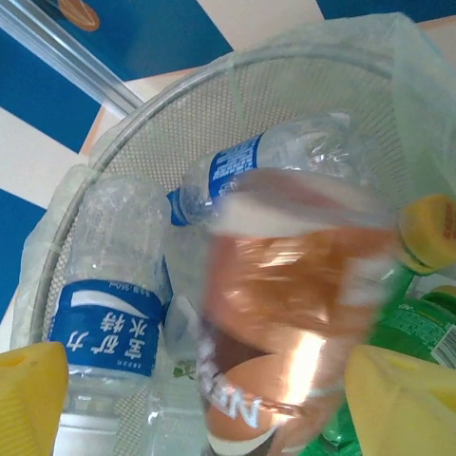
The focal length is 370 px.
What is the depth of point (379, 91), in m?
0.159
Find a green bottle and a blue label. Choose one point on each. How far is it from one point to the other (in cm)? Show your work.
Green bottle: pixel (429, 328), depth ≈ 18.8 cm
Blue label: pixel (106, 320), depth ≈ 19.6 cm
Difference in the image plane ≈ 16.6 cm
Depth difference = 19.6 - 18.8 = 0.8 cm
Total distance = sqrt(difference in the image plane^2 + depth difference^2) = sqrt(16.6^2 + 0.8^2) = 16.6 cm
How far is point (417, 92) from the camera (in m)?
0.133
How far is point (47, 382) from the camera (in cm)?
8.4
